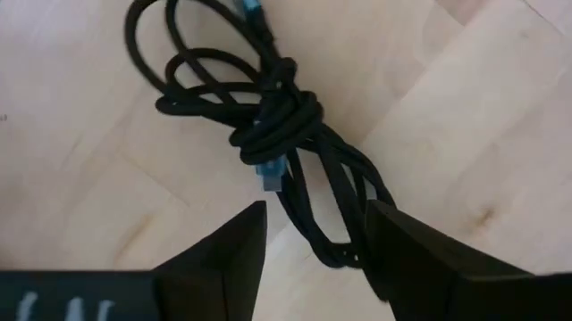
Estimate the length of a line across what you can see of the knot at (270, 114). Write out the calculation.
Real size ≈ 3.3 cm
Endpoints: (229, 142), (306, 91)
Size in the image = √((306 - 229)² + (142 - 91)²) = 92 px
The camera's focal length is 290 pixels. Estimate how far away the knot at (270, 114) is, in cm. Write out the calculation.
Depth = focal length × real size / size in the image = 290 × 3.3 / 92 = 10.4 cm
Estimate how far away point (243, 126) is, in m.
0.104
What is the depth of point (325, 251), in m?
0.107
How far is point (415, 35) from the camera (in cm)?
12.1
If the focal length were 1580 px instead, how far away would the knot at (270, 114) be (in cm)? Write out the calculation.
Depth = focal length × real size / size in the image = 1580 × 3.3 / 92 = 56.7 cm
